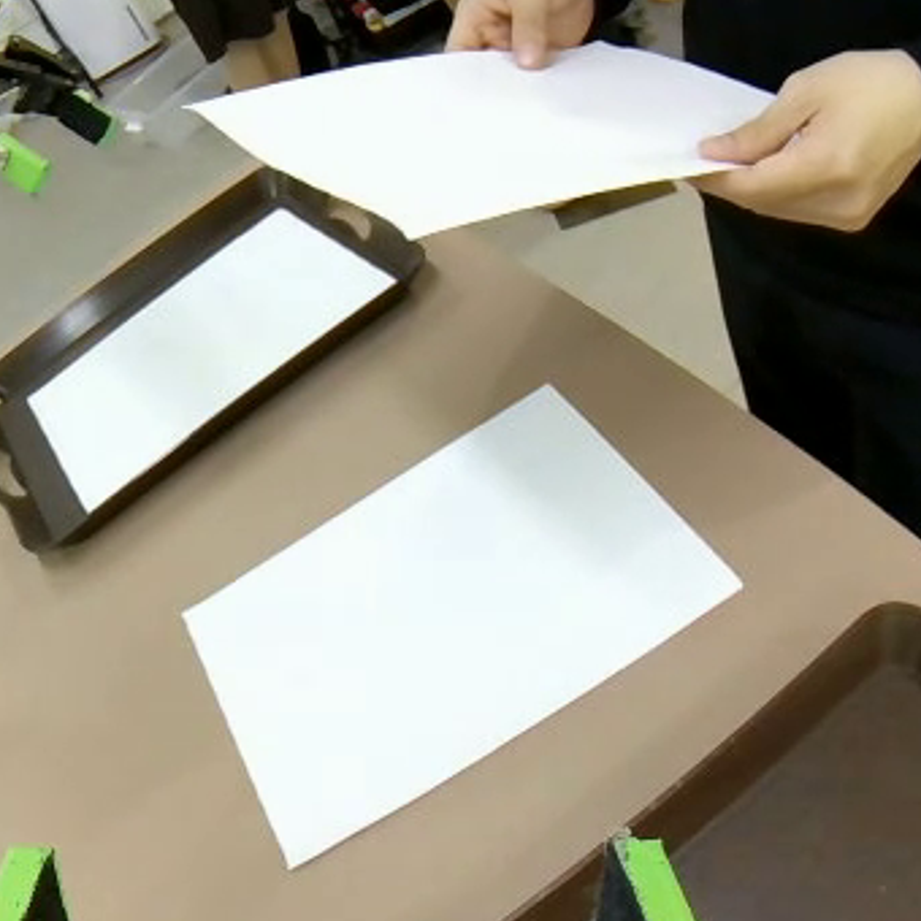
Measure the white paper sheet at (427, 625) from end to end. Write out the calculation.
Physical size ≈ 29.5 cm
Edge pixels: (238, 746), (647, 486)
Size in pixels = √((647 - 238)² + (746 - 486)²) = 485 px
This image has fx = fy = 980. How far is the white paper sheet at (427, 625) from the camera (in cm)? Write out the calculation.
Depth = focal length · physical size / size in pixels = 980 · 29.5 / 485 = 59.6 cm
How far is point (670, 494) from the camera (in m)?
0.562
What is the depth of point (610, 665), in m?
0.519
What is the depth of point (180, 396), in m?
0.793
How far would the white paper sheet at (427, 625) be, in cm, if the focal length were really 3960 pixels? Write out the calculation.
Depth = focal length · physical size / size in pixels = 3960 · 29.5 / 485 = 240.9 cm
